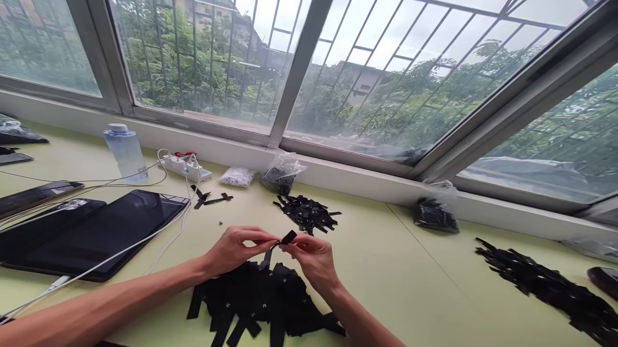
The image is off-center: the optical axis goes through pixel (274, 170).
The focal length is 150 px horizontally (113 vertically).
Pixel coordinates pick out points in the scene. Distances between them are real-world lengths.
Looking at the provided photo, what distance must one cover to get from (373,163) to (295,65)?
644mm

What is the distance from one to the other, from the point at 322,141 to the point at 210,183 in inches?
27.07

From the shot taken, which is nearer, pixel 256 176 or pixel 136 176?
pixel 136 176

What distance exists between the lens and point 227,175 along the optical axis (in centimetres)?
56.3

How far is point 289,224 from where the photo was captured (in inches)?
17.70

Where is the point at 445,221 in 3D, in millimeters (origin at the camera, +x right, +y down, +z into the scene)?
(629, 249, 556)

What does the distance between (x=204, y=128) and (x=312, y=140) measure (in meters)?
0.579

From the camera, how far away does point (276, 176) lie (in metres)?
0.495

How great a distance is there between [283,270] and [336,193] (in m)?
0.533

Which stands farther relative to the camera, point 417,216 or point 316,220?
point 417,216

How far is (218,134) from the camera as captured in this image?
0.682 meters

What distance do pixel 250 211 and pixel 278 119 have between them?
0.457m

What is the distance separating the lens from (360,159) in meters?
0.756

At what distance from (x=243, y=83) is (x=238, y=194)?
599.7 cm

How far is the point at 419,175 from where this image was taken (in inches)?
27.55

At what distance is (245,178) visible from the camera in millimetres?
568

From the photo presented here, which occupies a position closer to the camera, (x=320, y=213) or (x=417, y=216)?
(x=320, y=213)

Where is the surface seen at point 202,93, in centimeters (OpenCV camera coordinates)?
(-201.5, -282.6, 420.8)

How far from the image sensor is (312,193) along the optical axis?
748 mm

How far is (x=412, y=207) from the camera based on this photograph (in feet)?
2.224

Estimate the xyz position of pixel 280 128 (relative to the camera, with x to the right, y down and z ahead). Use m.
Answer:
(0.022, -0.224, 0.610)
